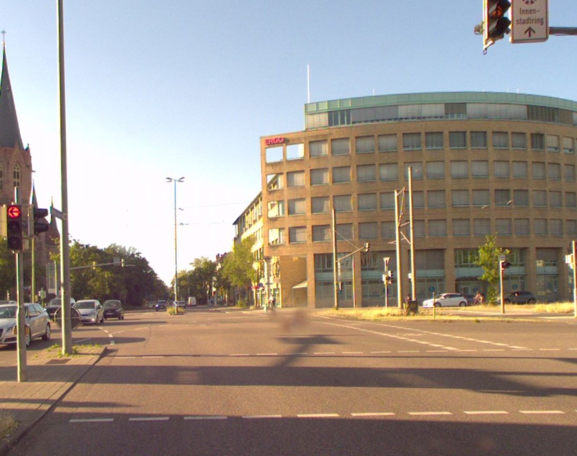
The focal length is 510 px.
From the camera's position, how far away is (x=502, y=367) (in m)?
10.8

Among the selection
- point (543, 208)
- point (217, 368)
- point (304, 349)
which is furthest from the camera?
point (543, 208)

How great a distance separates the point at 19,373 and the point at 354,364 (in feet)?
22.5

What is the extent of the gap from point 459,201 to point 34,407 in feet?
219

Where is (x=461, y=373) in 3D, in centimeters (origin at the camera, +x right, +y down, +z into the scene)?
(303, 266, 1000)

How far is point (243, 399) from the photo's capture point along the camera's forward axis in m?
7.14

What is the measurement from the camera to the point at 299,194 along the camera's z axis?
67322 mm

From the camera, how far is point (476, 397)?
767 centimetres

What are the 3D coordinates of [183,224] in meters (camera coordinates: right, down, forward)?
(-6.34, -0.21, 30.07)

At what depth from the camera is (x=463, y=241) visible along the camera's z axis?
6781cm

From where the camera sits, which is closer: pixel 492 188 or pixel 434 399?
pixel 434 399

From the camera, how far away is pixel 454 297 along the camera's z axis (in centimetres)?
5492

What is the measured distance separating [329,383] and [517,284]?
221 ft

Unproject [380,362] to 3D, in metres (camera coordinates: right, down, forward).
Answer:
(1.84, 2.83, 11.25)

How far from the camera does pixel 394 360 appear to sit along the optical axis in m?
11.5

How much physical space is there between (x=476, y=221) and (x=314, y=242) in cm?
1913

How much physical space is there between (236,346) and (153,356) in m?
2.75

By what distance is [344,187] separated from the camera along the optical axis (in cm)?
6694

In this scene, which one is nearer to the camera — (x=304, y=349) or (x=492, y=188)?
(x=304, y=349)

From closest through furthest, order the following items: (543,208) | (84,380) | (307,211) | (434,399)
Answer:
(434,399), (84,380), (307,211), (543,208)

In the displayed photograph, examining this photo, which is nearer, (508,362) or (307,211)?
(508,362)

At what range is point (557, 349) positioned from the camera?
13.9 metres

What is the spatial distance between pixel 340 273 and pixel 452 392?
175 ft
